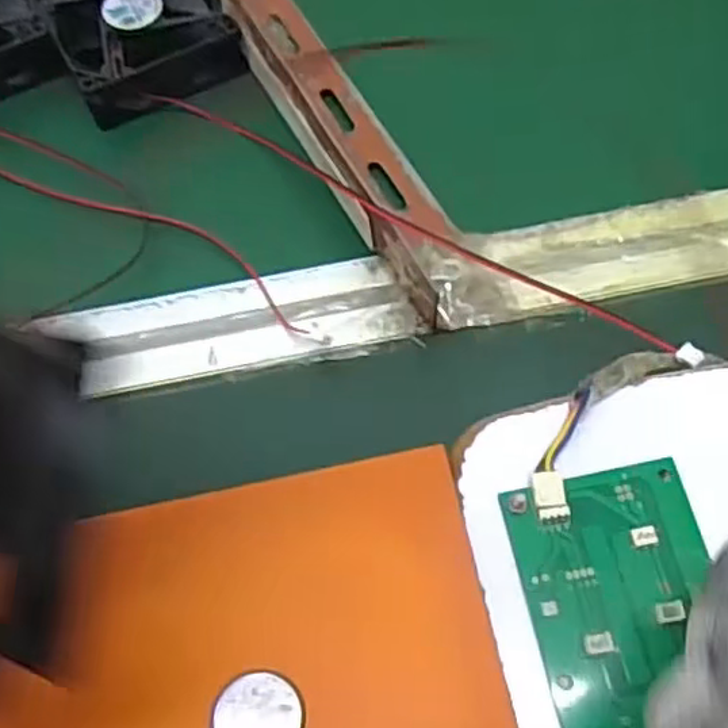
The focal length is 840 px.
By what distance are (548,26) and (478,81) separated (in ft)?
0.183

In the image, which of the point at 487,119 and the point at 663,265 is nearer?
the point at 663,265

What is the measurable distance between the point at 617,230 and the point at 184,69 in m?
0.222

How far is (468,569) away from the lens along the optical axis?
0.935 ft

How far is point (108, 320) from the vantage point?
1.185ft

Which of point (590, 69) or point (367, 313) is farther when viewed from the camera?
point (590, 69)

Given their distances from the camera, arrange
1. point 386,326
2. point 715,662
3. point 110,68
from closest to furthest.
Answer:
1. point 715,662
2. point 386,326
3. point 110,68

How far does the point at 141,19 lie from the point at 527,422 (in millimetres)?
271

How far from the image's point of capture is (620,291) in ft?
1.156

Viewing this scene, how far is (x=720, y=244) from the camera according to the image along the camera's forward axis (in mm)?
363

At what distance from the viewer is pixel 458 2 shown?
54.5cm

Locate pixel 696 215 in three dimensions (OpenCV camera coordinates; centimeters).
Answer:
(14.7, -6.5, 37.1)

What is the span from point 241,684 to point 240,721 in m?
0.011

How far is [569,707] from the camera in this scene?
0.858 ft

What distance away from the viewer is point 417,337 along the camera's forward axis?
1.149ft

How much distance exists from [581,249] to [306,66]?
0.540 ft

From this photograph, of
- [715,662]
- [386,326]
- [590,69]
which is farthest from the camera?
[590,69]

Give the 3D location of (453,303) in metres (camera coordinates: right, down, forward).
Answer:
(0.038, -0.025, 0.351)

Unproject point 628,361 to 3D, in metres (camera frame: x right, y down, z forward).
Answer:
(0.101, 0.000, 0.317)

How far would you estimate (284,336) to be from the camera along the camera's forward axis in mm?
357

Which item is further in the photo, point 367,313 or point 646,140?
point 646,140

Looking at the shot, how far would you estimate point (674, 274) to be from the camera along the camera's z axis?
1.171ft

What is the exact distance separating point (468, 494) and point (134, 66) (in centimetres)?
26.0
